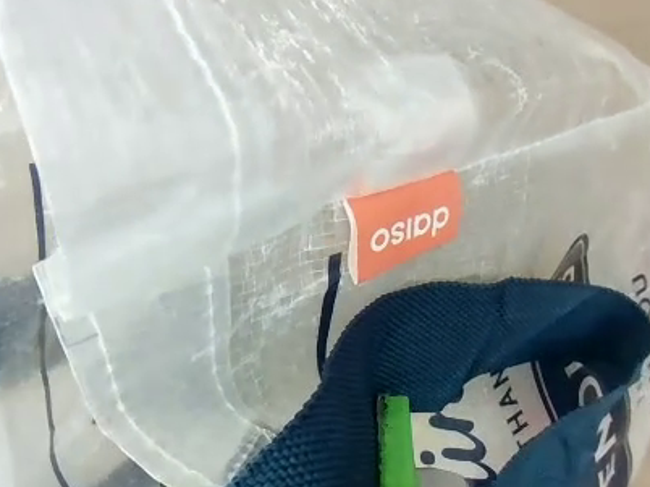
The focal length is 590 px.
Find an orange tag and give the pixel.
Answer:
(403, 228)

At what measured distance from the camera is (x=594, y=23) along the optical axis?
28.8 cm

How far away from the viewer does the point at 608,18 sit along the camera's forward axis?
28.4 centimetres

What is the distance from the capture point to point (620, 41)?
0.284 m

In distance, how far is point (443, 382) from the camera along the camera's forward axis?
0.434 ft

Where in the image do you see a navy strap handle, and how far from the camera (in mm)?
[445, 374], 133 mm
